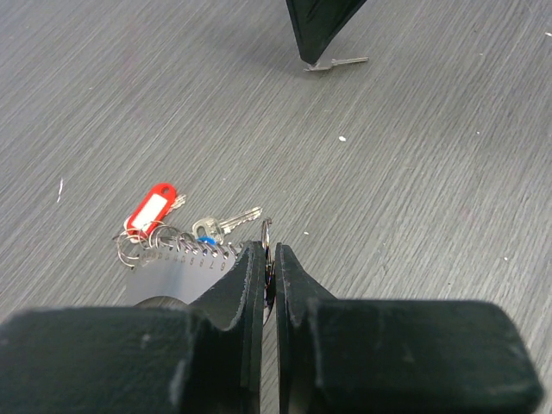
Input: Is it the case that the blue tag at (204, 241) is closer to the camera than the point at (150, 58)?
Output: Yes.
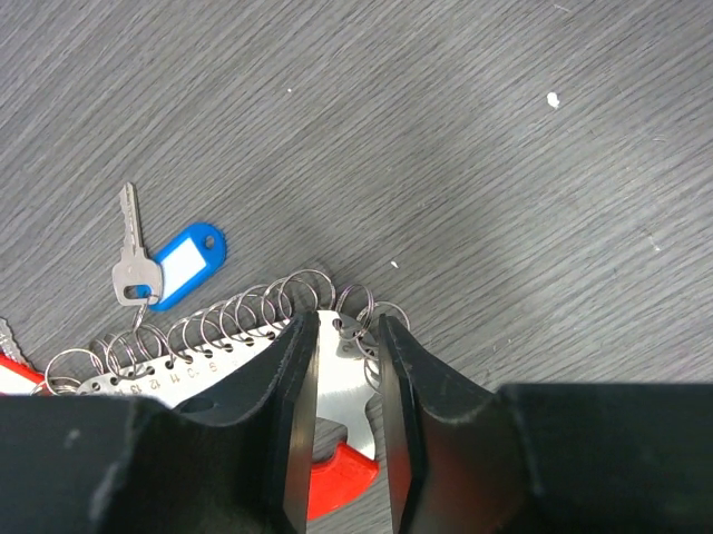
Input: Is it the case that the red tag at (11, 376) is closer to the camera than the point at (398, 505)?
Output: No.
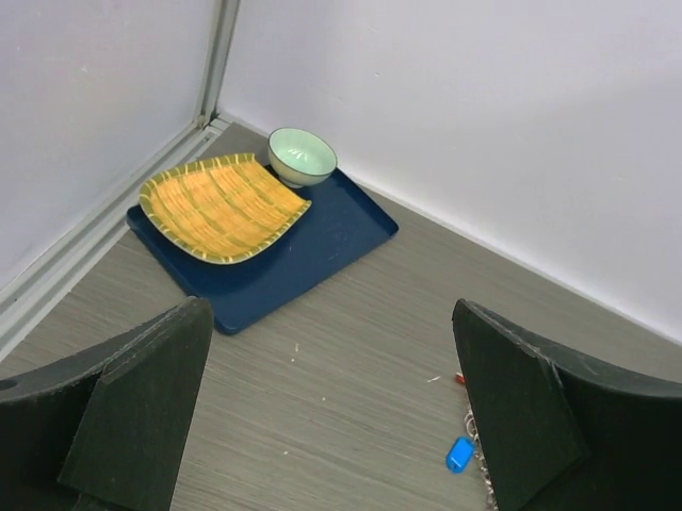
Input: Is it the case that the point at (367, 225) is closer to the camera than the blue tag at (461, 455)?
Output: No.
